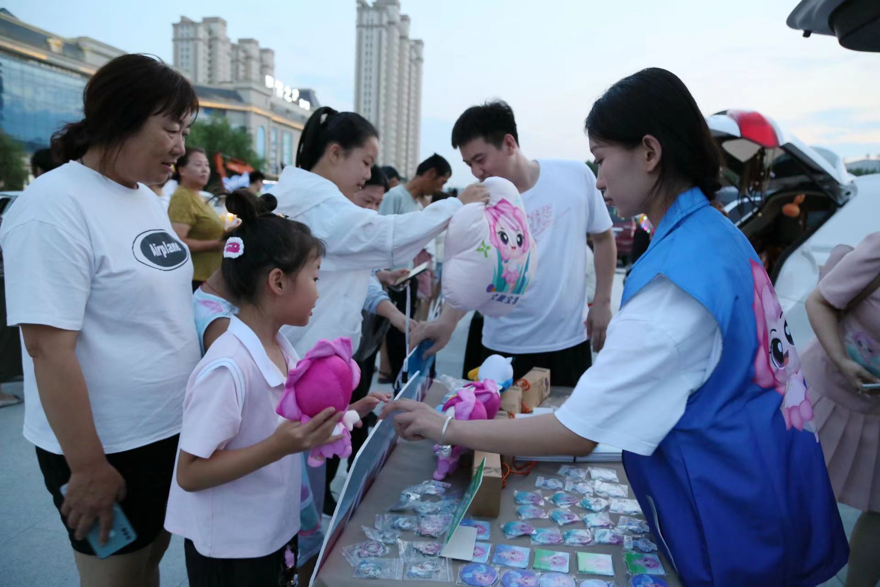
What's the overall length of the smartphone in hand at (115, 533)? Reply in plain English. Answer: Maybe 0.16 m.
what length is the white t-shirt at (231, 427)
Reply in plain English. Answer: 0.44 m.
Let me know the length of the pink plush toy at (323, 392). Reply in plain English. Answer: Probably 0.21 m.
